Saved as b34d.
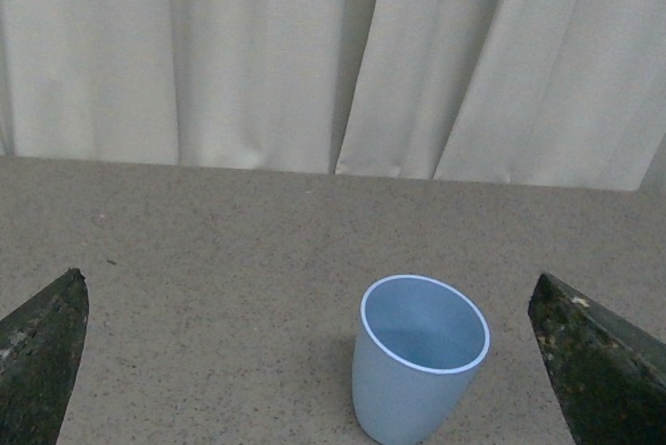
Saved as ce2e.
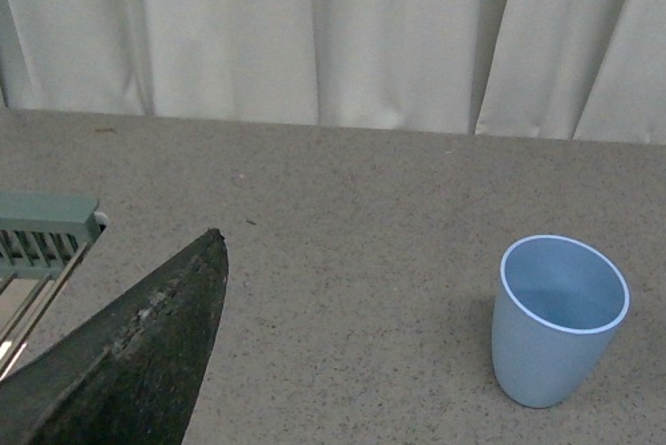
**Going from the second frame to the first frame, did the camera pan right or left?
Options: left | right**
right

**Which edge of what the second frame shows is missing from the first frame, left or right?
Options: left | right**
left

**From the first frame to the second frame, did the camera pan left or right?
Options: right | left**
left

